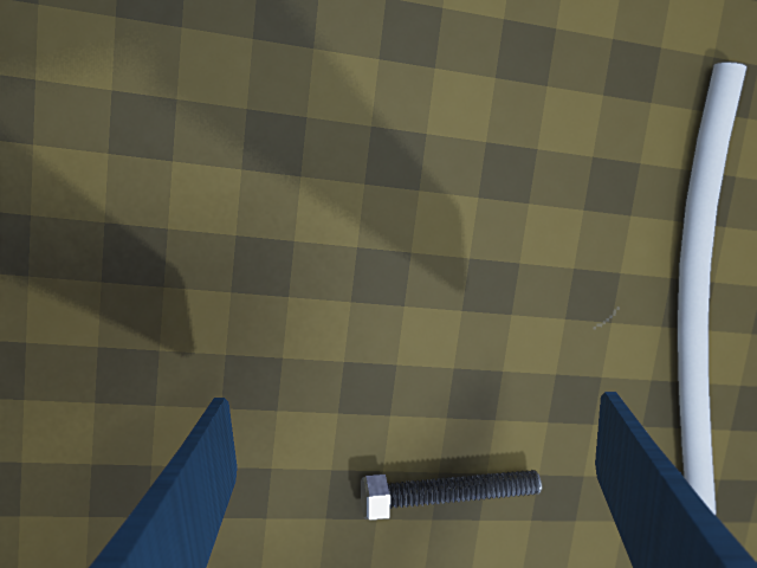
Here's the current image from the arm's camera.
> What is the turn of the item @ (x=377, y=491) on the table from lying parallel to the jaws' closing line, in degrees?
2
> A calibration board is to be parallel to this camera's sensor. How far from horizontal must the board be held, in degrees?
15
